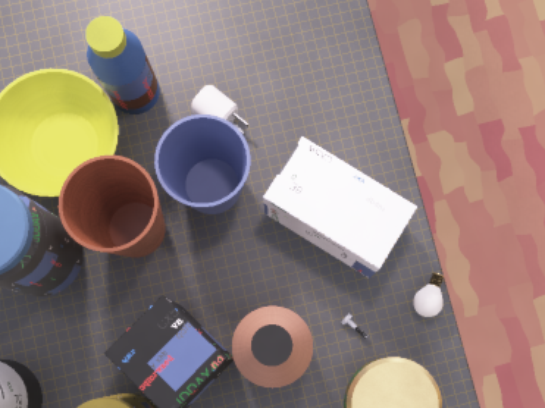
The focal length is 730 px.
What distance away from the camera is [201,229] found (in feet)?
2.287

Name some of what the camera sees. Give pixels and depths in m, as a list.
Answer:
- cup (203,163): 0.707 m
- box (337,207): 0.626 m
- jar (5,239): 0.546 m

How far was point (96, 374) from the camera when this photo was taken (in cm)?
66.9

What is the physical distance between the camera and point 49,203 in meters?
0.704

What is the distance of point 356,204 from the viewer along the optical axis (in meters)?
0.627

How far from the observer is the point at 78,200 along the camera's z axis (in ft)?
2.027

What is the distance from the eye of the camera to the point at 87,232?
0.625 m

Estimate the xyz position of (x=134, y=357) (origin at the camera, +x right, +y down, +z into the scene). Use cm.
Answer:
(-10.7, 11.9, 56.2)

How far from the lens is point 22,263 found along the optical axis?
560 millimetres

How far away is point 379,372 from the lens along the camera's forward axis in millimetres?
633
